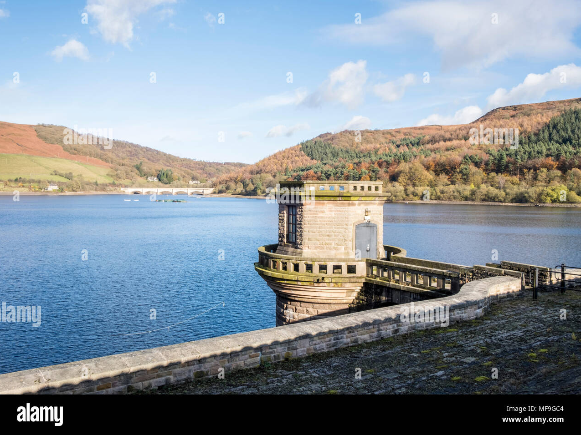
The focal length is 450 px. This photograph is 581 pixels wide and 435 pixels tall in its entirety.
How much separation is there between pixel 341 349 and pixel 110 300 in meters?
30.7

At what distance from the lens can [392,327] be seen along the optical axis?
36.4 feet

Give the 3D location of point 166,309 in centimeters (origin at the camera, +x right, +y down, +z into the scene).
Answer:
(-942, 696, 3431)

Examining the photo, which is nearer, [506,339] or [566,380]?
[566,380]

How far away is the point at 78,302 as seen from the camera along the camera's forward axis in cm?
3518

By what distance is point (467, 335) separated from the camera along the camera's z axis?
11.2m

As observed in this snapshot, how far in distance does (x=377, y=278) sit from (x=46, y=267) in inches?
1673

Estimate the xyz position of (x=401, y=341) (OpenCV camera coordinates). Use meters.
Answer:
(2.65, 2.96, 10.81)

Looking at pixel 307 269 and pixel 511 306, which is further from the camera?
pixel 307 269

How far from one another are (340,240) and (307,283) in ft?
7.18

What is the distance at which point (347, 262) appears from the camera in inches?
720

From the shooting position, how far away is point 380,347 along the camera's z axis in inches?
408

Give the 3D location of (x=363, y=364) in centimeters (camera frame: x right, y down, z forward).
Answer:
(153, 306, 942)

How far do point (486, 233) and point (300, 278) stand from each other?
199 ft

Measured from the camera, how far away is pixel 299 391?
8117 millimetres

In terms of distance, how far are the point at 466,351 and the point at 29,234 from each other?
84.9m

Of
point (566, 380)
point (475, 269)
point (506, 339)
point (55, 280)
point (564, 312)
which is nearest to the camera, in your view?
point (566, 380)

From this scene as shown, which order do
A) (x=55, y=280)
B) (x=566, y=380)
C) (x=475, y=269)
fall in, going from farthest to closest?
(x=55, y=280)
(x=475, y=269)
(x=566, y=380)

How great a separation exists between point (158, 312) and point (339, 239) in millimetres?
20094

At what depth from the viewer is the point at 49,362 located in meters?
24.1

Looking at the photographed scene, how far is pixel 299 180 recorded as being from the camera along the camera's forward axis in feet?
59.8
